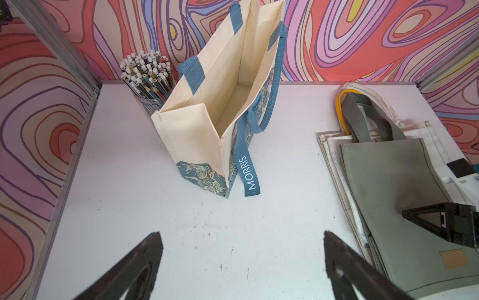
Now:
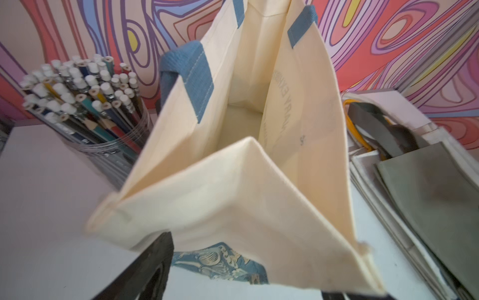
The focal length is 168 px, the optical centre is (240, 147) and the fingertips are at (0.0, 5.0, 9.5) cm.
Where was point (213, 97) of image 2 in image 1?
[205, 82]
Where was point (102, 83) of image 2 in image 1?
[153, 68]
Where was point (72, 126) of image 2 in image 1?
[139, 88]
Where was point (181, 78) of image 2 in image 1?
[184, 75]
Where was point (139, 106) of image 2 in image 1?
[171, 81]
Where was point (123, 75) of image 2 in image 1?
[163, 63]
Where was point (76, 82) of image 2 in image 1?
[142, 67]
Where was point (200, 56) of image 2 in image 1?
[196, 63]
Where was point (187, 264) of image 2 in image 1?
[191, 178]
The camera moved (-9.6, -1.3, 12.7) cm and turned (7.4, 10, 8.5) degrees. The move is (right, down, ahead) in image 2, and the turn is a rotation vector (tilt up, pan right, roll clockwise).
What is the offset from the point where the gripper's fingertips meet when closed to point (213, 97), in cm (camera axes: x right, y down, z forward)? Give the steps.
In image 1: (205, 82)
Lens distortion: small
Without the rotation = (205, 82) rotated by (-7.4, -10, -8.5) degrees = (167, 111)
Disparity in x = 167 − 213 = -46 px
Pixels from centre = 167 − 240 = -73 px
Depth = (focal length × move right − pixels from centre × move ahead) ÷ disparity = (168 × (-9.6) − (-73) × 12.7) ÷ (-46) = (-1612.8 − (-927.1)) ÷ (-46) = -685.7 ÷ (-46) = 14.9 cm
Right of the camera ≈ -2.4 cm
Down from the camera ≈ -4.1 cm
From the fingertips = (right, down, depth) − fingertips = (-2.4, -4.1, 14.9) − (0.0, 5.0, 9.5) = (-2.4, -9.1, 5.4) cm
Would the fingertips close on that exact spot? no
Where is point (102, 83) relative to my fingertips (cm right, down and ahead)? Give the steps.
In image 1: (153, 68)
Lens distortion: small, but non-square pixels can throw off triangulation
Depth ≈ 15.7 cm
Right of the camera ≈ -13.0 cm
Down from the camera ≈ -5.6 cm
From the fingertips = (right, down, depth) − fingertips = (-13.0, -5.6, 15.7) − (0.0, 5.0, 9.5) = (-13.0, -10.6, 6.2) cm
Would the fingertips close on that exact spot? no
